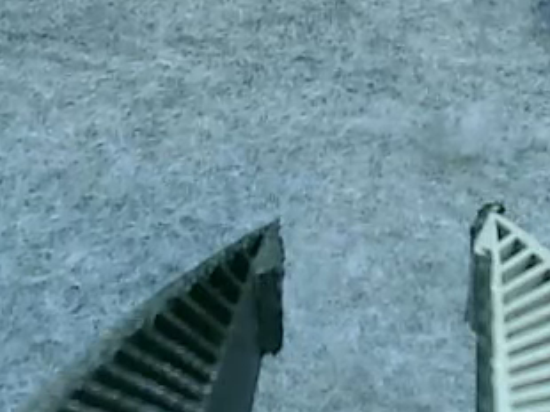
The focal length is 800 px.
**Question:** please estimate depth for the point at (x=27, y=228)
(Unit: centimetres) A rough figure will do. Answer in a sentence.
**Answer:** From the viewpoint of this photo, the point at (x=27, y=228) is 21 cm away.

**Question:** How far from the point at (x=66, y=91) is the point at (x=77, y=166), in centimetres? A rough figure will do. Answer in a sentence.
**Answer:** As the crow flies, the point at (x=77, y=166) to the point at (x=66, y=91) is 2 cm.

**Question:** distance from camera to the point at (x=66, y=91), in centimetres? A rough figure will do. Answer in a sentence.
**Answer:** The point at (x=66, y=91) lies at roughly 22 cm from the camera.

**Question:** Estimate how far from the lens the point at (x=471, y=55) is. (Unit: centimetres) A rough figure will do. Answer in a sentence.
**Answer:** The distance from the camera to the point at (x=471, y=55) is 21 cm.

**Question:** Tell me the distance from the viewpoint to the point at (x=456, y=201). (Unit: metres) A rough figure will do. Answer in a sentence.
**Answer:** From the lens, the point at (x=456, y=201) is about 0.19 m away.

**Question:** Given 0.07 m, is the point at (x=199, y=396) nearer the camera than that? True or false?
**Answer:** False.

